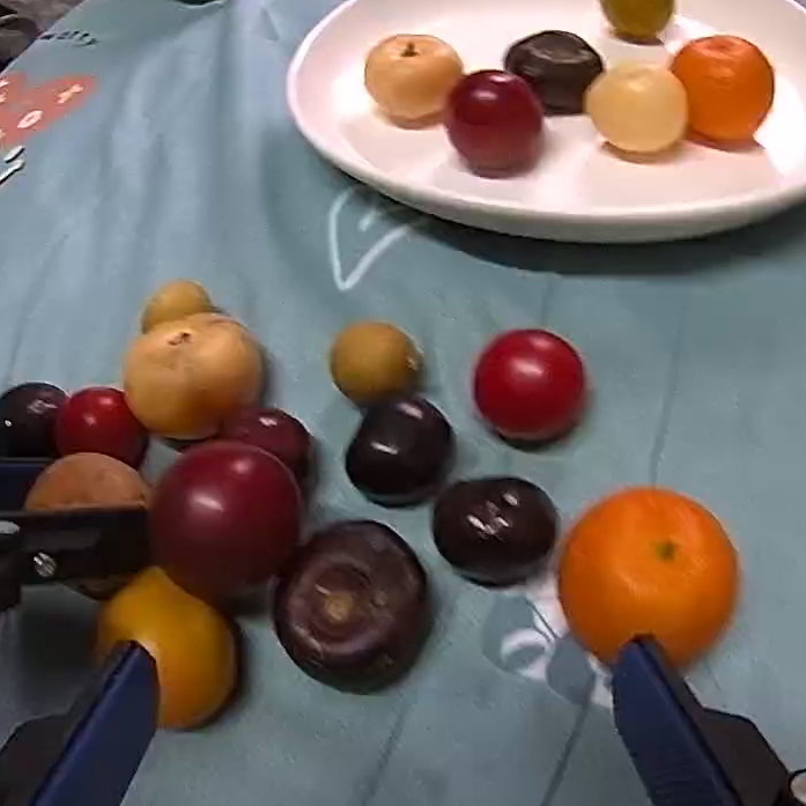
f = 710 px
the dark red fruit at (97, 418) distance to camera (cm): 21.2
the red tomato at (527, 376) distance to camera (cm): 18.7
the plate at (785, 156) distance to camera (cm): 23.1
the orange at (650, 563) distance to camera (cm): 14.7
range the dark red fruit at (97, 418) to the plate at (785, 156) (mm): 272
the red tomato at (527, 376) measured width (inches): 1.2
